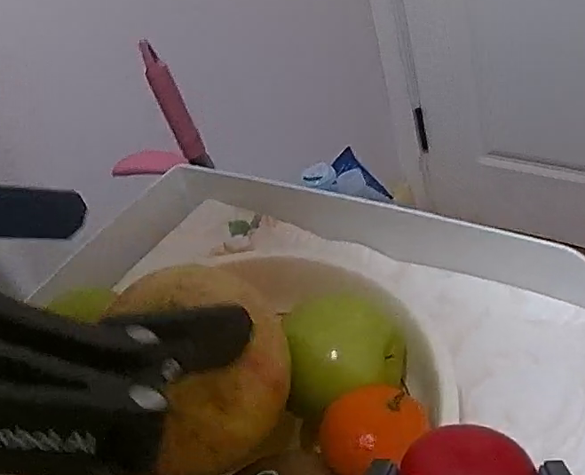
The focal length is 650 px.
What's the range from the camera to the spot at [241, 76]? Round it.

1.10 m

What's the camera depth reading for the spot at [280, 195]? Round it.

0.38 m

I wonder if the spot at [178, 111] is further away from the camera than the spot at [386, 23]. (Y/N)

N

